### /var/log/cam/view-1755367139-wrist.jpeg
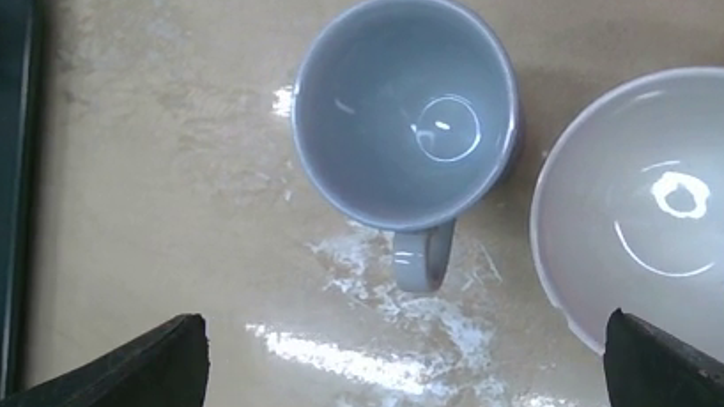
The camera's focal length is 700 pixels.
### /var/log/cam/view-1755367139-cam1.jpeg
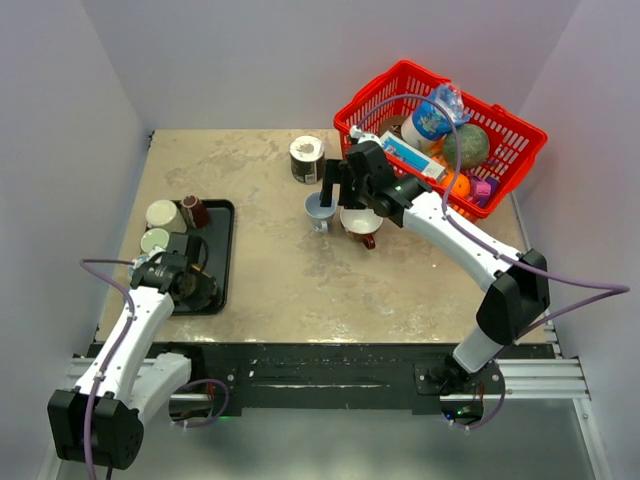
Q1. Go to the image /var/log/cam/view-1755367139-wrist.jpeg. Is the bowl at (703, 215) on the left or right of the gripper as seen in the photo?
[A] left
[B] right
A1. [B]

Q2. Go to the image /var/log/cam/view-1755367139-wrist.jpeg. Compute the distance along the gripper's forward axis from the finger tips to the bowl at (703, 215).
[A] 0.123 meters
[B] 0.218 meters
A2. [A]

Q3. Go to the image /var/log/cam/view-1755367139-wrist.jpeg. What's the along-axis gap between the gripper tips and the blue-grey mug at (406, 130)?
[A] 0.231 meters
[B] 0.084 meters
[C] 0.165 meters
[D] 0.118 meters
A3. [C]

